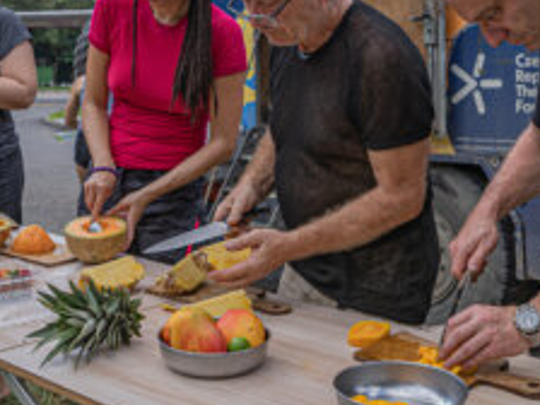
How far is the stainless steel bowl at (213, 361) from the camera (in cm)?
169.3
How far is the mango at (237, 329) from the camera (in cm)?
177.1
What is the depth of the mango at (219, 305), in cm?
210.5
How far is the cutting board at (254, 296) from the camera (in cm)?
227.3
